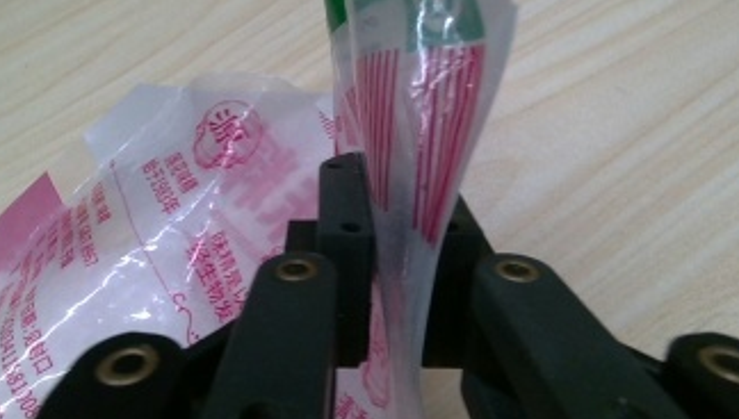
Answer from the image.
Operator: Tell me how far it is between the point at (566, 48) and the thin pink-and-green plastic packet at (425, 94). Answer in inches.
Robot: 4.2 inches.
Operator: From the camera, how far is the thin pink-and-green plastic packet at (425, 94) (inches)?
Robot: 3.0 inches.
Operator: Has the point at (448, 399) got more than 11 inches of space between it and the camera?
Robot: No.
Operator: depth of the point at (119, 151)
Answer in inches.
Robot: 6.6 inches.
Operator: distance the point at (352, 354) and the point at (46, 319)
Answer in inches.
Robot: 3.5 inches.
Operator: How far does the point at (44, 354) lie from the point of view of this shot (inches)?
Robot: 4.7 inches.
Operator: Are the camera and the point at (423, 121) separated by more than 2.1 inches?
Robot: Yes.
